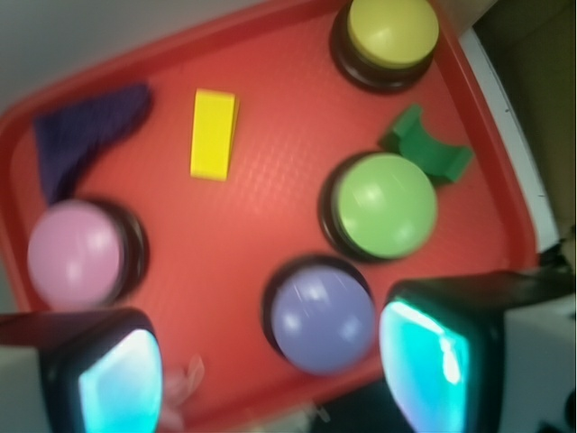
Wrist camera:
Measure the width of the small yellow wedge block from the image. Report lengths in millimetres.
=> about 30 mm
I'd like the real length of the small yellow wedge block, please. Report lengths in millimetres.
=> about 64 mm
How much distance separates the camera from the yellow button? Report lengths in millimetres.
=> about 206 mm
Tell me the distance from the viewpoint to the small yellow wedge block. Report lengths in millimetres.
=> about 221 mm
